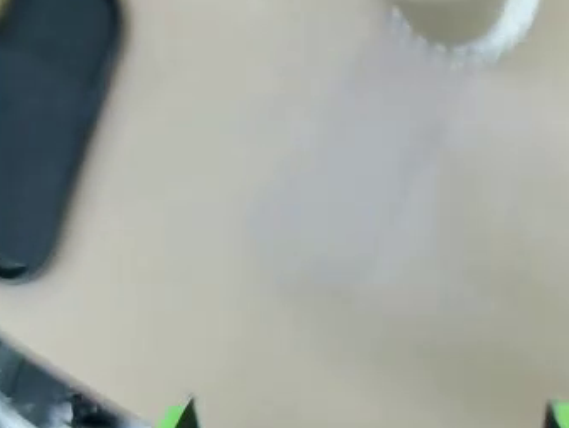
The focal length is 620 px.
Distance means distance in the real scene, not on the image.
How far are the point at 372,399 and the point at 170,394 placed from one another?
0.501 feet

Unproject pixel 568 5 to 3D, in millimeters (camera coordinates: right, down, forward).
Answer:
(176, -135, 348)

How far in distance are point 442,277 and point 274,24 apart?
0.665 ft

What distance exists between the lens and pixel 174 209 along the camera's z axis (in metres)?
0.436

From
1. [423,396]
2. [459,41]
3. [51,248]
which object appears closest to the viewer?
[459,41]

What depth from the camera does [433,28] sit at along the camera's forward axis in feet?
1.031

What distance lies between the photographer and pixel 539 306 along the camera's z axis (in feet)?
1.181

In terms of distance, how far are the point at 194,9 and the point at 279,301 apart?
216 millimetres

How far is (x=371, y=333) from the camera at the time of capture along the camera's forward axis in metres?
0.395

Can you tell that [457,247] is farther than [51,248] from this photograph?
No

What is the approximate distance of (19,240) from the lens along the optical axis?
48.1 cm

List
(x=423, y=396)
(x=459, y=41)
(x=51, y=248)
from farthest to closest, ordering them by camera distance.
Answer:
(x=51, y=248)
(x=423, y=396)
(x=459, y=41)

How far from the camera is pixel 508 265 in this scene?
1.200ft

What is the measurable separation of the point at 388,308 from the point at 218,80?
193 millimetres

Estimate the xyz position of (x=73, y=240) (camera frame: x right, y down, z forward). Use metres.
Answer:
(-0.165, 0.019, 0.465)

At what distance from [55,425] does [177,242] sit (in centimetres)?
36.8

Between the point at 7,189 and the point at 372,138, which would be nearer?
the point at 372,138

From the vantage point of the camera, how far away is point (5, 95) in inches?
18.96

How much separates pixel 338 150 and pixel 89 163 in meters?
0.195

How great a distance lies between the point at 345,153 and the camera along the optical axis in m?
0.396

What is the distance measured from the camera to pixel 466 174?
0.373m

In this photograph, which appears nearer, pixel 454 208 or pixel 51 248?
pixel 454 208

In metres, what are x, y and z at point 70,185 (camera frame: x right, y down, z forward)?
(-0.164, -0.023, 0.454)
